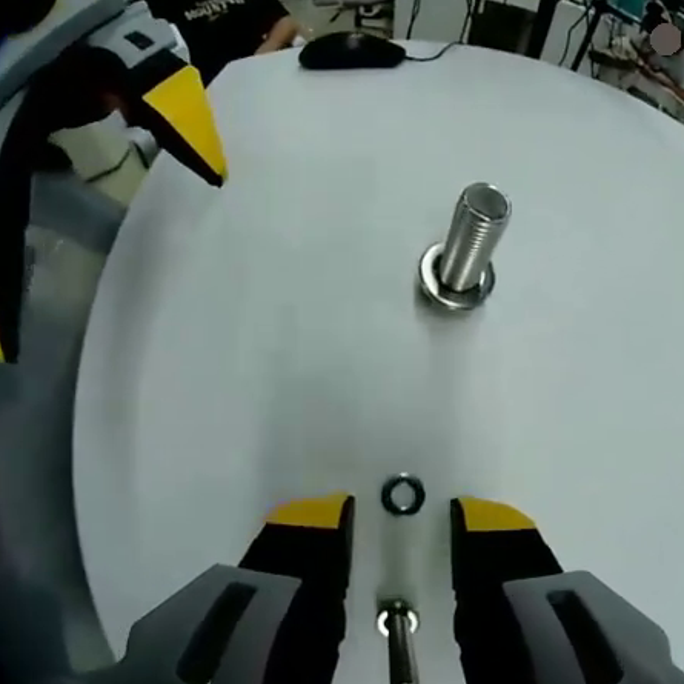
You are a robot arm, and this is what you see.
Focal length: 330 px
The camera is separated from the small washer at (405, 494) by 5.2 inches.
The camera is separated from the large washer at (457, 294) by 5.5 inches.
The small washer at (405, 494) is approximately 0.7 inches in width.
